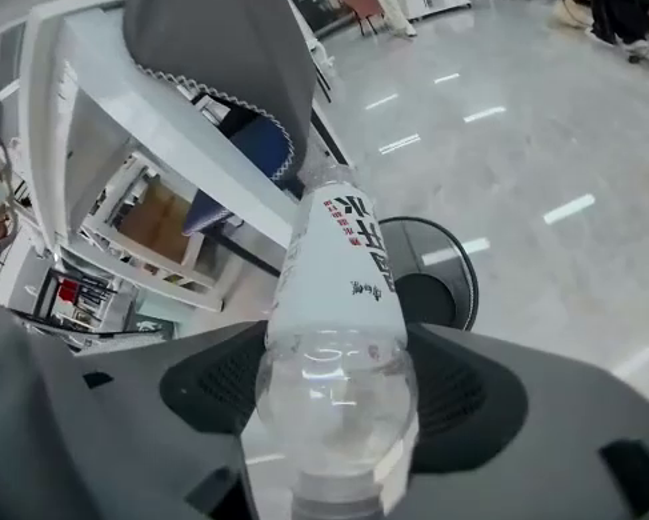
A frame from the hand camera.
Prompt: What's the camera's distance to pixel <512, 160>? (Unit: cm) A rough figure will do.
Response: Around 47 cm

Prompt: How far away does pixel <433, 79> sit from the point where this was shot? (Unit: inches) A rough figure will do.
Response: Around 32 in

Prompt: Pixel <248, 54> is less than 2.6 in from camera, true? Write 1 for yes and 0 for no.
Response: 0

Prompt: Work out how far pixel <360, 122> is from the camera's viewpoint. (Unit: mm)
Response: Around 965 mm

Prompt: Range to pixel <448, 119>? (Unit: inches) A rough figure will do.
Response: Around 26 in

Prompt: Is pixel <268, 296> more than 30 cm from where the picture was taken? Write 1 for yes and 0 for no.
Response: 1

